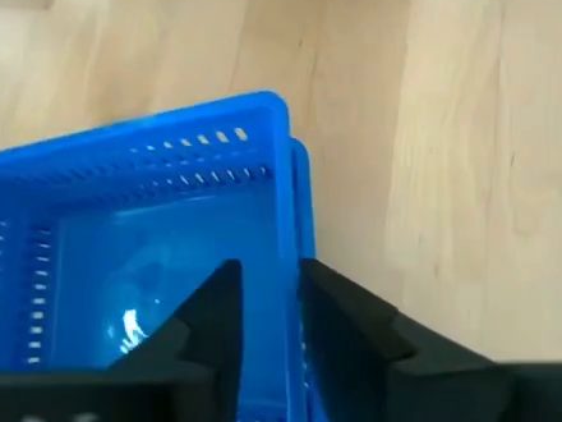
Between the point at (461, 118) and the point at (51, 304), the object deeper in the scene is the point at (461, 118).
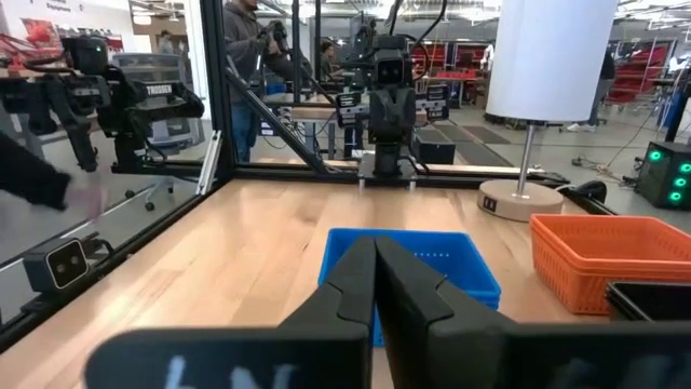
Between the point at (288, 269) and the point at (622, 205), the object deeper in the scene is the point at (622, 205).
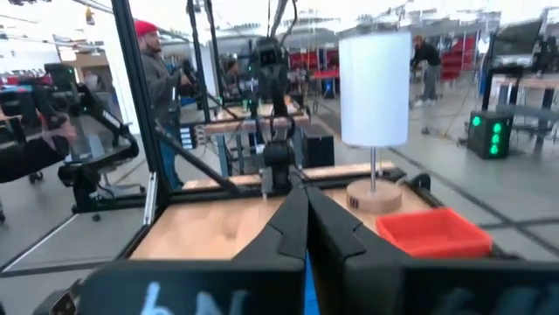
Between the point at (505, 122) and the point at (178, 102), the object deeper in the scene is the point at (505, 122).
